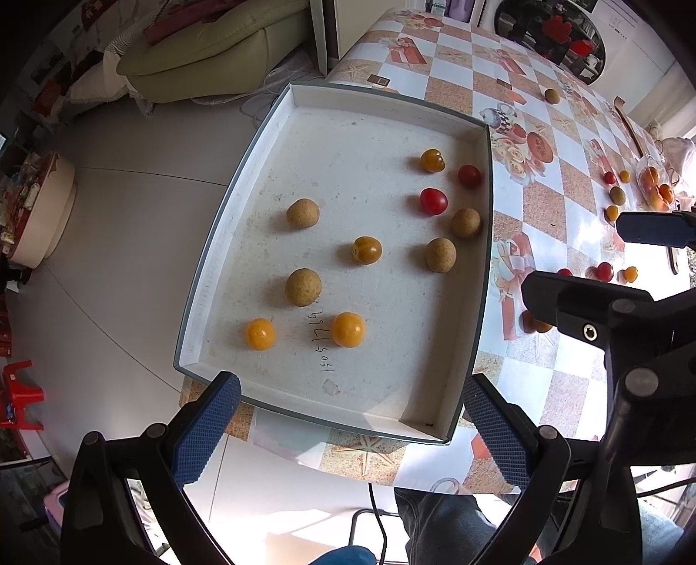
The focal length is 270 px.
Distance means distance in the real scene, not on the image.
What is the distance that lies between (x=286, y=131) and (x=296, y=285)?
17.4 centimetres

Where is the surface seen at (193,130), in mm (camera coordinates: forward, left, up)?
(945, 754, 799)

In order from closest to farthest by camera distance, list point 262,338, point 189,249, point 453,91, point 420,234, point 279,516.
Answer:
point 262,338, point 420,234, point 453,91, point 279,516, point 189,249

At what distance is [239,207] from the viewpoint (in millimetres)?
214

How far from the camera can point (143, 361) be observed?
2.556 feet

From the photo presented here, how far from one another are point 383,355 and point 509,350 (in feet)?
0.372

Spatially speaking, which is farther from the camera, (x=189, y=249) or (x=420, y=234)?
(x=189, y=249)

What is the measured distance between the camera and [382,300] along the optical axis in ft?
0.676

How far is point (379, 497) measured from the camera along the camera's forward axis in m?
0.670

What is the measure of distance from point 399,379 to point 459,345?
0.054m

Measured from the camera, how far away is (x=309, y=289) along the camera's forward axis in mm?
184

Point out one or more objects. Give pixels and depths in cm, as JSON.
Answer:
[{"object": "tray", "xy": [486, 244], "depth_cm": 18.7}]

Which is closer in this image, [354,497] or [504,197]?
[504,197]

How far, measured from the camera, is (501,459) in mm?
67

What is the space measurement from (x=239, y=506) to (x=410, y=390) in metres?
0.929

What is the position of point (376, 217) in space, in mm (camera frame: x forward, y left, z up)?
(217, -22, 66)

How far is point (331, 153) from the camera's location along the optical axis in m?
0.229

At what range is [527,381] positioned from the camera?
19.6 cm
